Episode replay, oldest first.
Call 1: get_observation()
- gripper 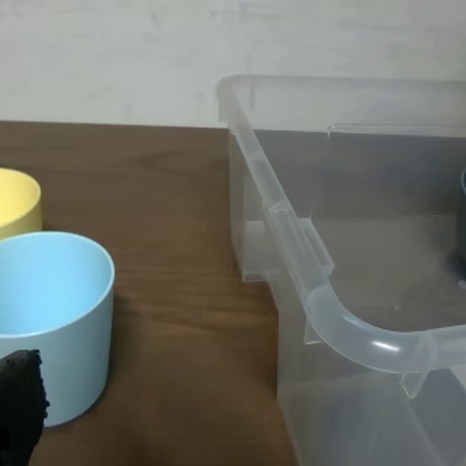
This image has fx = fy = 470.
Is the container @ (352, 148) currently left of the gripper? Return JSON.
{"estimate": false}
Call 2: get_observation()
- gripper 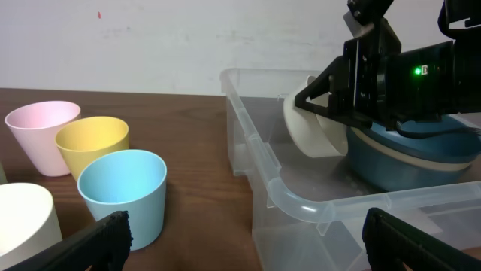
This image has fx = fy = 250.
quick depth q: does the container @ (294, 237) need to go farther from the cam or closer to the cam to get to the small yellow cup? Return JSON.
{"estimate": "farther"}
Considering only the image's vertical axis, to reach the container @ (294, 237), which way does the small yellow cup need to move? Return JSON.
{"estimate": "down"}
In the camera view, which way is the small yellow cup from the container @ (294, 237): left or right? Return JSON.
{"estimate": "left"}
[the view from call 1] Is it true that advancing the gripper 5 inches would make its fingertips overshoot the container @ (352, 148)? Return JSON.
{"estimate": false}
